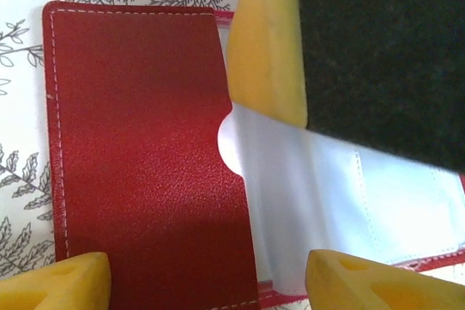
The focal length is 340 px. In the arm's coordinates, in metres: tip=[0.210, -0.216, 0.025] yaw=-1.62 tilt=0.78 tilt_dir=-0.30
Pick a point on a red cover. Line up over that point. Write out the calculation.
Red cover: at (147, 194)
Where the gripper would land: (204, 263)
Error right in the image ≈ -0.018 m
Error up in the image ≈ 0.021 m
Image right, in the arm's axes = (cos(yaw), sin(yaw)) = (cos(-1.62), sin(-1.62)) = (-0.049, -0.999)
Image up, in the arm's axes = (-sin(yaw), cos(yaw)) = (0.999, -0.049)
Move = error right × image right + error up × image up = -0.018 × (-0.049, -0.999) + 0.021 × (0.999, -0.049) = (0.022, 0.017) m
New position = tip + move = (0.210, -0.216) + (0.022, 0.017) = (0.232, -0.199) m
Length of the move = √(0.022² + 0.017²) = 0.028 m
Lined up before moving (within 0.02 m)? 0.028 ≥ 0.02, so no
